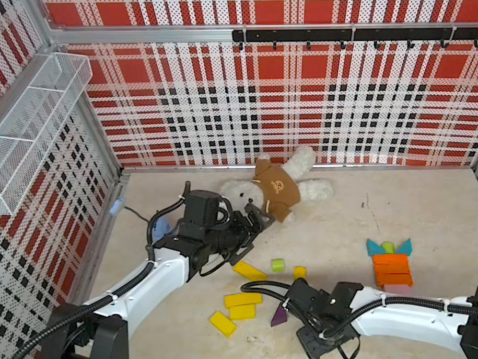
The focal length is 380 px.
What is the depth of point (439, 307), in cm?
51.2
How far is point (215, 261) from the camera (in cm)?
101.6
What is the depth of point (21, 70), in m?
0.84
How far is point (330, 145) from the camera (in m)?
1.25
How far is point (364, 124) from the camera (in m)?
1.18
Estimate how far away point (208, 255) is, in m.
0.70
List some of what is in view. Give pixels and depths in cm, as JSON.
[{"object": "teal triangle block", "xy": [373, 249], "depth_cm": 102.5}, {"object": "yellow small block", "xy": [223, 324], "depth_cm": 90.6}, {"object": "yellow short block", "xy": [237, 312], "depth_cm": 91.5}]
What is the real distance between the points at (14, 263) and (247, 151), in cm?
70.3
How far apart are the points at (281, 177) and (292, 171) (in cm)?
4.0
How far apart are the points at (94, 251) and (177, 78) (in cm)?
53.1
